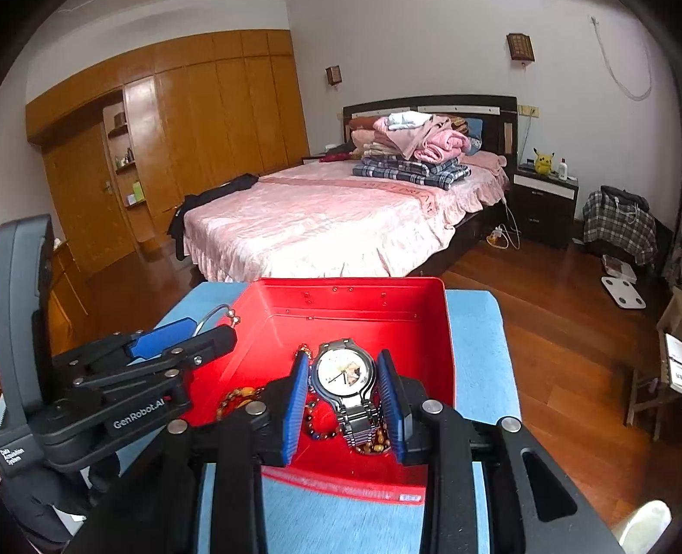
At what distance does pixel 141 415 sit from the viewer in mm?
71

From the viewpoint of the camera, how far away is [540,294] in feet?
3.473

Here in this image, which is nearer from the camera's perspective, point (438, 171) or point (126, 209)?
point (438, 171)

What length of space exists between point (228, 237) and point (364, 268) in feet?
1.605

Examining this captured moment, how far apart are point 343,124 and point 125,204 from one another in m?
2.790

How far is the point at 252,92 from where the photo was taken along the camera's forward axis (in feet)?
8.767

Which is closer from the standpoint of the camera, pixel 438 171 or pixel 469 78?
pixel 438 171

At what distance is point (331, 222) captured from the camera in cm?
85.8

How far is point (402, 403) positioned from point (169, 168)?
10.750 ft

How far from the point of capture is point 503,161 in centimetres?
164.3

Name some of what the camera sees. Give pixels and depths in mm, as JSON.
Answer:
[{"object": "floor", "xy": [538, 306], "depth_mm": 995}, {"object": "pink bed", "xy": [343, 219], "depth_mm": 867}]

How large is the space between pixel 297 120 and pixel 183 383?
12.795 ft

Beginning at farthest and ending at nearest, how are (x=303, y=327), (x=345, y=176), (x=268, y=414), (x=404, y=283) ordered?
(x=345, y=176) → (x=303, y=327) → (x=404, y=283) → (x=268, y=414)

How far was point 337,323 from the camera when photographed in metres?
0.353

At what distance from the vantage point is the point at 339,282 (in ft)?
1.076

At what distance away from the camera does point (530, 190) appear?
1.375 m

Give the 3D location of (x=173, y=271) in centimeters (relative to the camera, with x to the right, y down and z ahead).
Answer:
(-149.2, -6.3, 205.1)

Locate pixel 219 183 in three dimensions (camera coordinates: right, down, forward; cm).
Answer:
(-147.1, -115.5, 286.4)
